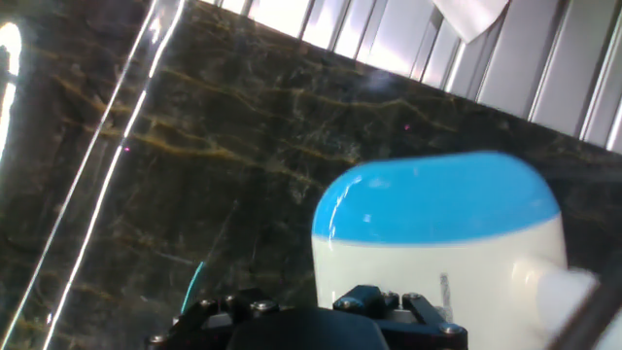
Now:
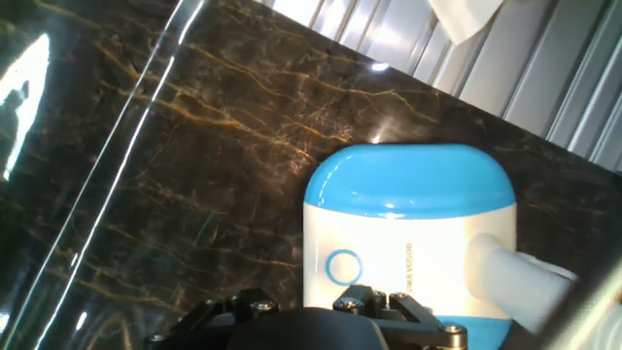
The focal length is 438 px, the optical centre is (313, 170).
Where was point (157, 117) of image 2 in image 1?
[131, 152]
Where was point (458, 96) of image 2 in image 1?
[476, 99]
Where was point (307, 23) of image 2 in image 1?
[296, 33]
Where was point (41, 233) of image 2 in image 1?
[2, 303]
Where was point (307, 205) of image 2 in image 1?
[316, 238]
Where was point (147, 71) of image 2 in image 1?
[114, 102]
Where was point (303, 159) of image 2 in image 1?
[306, 187]
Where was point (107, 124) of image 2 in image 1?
[72, 167]
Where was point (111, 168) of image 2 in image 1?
[81, 217]
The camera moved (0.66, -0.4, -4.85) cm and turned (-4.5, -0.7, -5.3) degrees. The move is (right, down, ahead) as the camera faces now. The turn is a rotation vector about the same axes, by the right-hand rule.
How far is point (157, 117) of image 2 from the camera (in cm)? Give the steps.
Match in image 1: (131, 152)
Lens distortion: small
With the camera's turn undone = (131, 152) rotated by (4.5, 0.7, 5.3) degrees = (140, 101)
Disparity in x = 140 - 157 = -17 px
Pixels from centre = 140 - 313 = -173 px
Depth = (focal length * move right - pixels from centre * move ahead) / disparity = (438 * 0.66 - (-173) * (-4.85)) / (-17) = (289.08 - 839.05) / (-17) = -549.97 / (-17) = 32.4 cm
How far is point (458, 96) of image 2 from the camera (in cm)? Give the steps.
Match in image 1: (476, 99)
Lens distortion: small
With the camera's turn undone = (476, 99) rotated by (4.5, 0.7, 5.3) degrees = (492, 79)
Disparity in x = 492 - 458 = 34 px
Pixels from centre = 492 - 313 = 179 px
Depth = (focal length * move right - pixels from centre * move ahead) / disparity = (438 * 0.66 - 179 * (-4.85)) / 34 = (289.08 - (-868.15)) / 34 = 1157.23 / 34 = 34.0 cm
